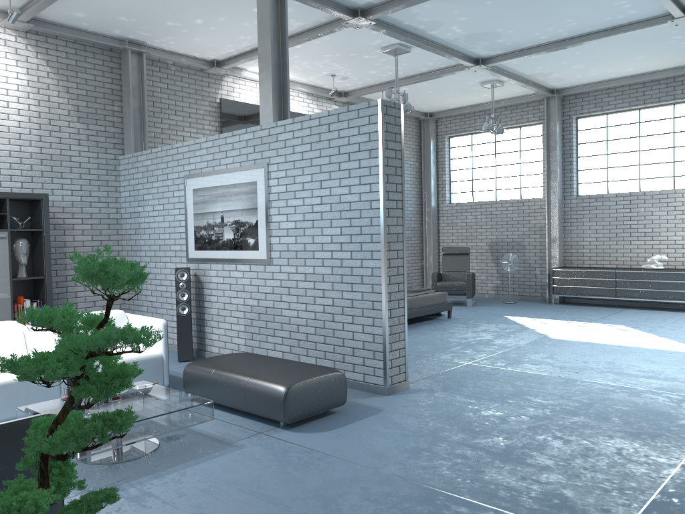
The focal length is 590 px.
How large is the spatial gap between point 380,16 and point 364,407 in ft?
14.8

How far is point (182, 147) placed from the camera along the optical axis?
22.8 feet

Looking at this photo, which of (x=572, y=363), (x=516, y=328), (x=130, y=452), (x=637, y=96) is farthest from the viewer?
(x=637, y=96)

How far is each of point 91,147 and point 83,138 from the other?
149 mm

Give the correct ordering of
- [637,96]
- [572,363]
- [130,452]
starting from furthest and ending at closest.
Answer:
[637,96] → [572,363] → [130,452]

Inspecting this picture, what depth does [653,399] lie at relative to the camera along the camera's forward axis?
474cm

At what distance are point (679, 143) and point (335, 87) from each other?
5.94m

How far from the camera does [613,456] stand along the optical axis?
11.8 ft

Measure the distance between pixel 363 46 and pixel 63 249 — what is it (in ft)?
15.8

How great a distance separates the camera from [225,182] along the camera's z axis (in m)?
6.40

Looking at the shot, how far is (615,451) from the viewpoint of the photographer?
366 centimetres

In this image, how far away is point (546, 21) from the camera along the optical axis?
7.45 m

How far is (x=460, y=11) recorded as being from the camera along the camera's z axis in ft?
23.2

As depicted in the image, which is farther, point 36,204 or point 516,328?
point 516,328

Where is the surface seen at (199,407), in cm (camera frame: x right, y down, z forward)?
(-97, 102, 401)

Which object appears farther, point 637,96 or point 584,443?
point 637,96

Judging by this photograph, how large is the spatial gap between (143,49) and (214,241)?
3241mm

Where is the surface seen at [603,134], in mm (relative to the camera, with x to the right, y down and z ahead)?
(4823, -2266, 10952)

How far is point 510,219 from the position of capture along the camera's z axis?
12.1 metres

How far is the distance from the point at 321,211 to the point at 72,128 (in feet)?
13.2

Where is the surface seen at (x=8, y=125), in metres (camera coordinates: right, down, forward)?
(-3.93, -1.54, 6.97)

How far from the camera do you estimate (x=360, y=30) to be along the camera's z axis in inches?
301

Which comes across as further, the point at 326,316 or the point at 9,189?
the point at 9,189
